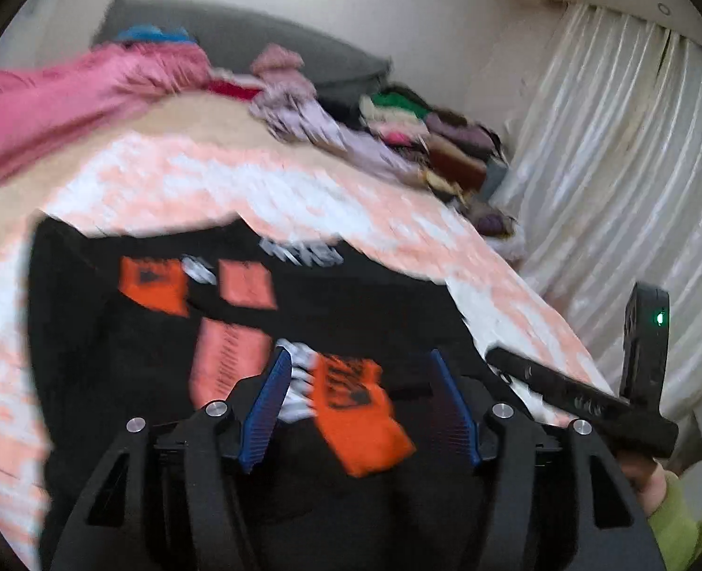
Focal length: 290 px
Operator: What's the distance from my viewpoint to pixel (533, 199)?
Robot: 160.5 centimeters from the camera.
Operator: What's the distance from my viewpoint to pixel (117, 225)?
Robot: 22.1 centimeters from the camera.
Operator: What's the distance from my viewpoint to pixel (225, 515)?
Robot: 3.9 centimeters from the camera.
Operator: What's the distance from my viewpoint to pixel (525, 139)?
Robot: 160.8 centimeters from the camera.
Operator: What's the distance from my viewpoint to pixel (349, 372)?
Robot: 19.9 centimeters from the camera.
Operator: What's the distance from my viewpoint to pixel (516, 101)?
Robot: 165.0 centimeters from the camera.
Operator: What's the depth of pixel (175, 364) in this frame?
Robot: Roughly 13.8 centimeters.
